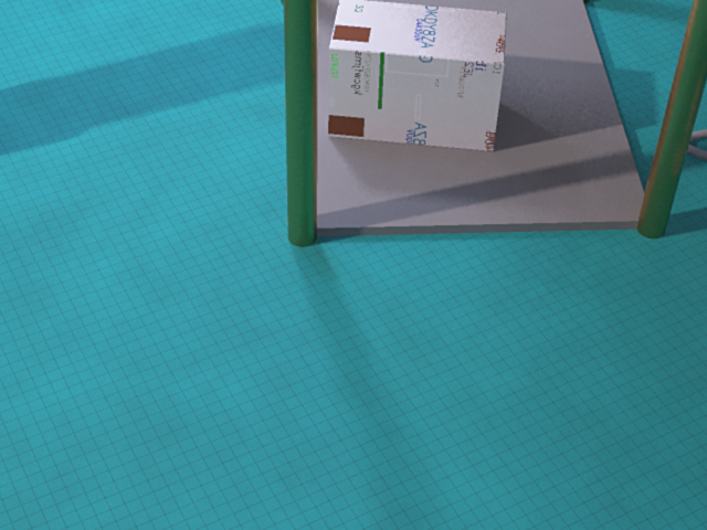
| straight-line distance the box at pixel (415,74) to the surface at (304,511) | 34 cm |
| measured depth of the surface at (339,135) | 97 cm |
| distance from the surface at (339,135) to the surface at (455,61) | 11 cm |
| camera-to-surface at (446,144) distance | 97 cm |
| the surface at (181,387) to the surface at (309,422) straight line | 9 cm |
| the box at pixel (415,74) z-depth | 93 cm |
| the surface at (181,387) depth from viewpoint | 81 cm |
